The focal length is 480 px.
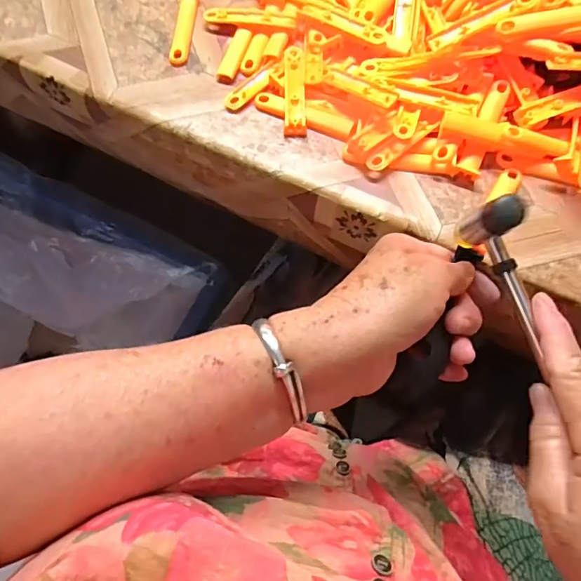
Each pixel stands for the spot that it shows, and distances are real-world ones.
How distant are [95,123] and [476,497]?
1.419 ft

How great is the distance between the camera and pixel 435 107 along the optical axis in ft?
1.103

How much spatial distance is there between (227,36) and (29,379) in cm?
30.8

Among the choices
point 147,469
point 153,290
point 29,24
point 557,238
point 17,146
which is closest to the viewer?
point 147,469

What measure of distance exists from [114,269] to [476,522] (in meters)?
0.508

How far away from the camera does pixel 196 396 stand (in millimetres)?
221

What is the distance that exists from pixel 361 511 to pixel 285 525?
0.044 m

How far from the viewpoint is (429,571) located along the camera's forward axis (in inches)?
10.65

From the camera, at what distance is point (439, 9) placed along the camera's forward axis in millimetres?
362

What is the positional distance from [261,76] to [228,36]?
0.056 metres

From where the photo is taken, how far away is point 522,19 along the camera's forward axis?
32.0 cm

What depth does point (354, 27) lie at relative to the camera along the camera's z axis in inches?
14.04

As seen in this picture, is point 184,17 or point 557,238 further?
point 184,17

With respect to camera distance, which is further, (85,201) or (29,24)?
(85,201)

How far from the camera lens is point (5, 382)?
0.715 feet

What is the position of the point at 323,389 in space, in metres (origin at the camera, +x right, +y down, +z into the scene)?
(0.016, 0.049, 0.239)

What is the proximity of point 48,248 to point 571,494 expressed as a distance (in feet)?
2.141

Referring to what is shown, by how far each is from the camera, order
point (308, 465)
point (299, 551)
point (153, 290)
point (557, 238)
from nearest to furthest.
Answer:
1. point (299, 551)
2. point (557, 238)
3. point (308, 465)
4. point (153, 290)

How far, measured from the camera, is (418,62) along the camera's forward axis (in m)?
0.342

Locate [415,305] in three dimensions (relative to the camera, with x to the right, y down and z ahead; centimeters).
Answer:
(6.1, 0.7, 23.9)

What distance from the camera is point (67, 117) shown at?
1.344 feet

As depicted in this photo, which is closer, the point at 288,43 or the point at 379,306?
the point at 379,306

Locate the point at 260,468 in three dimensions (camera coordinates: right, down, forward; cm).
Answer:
(-2.2, 12.9, 35.1)
